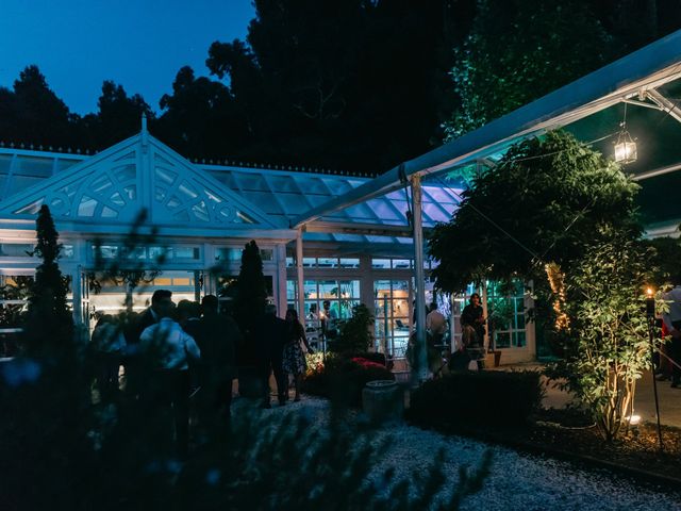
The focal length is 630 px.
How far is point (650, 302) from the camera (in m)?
5.887
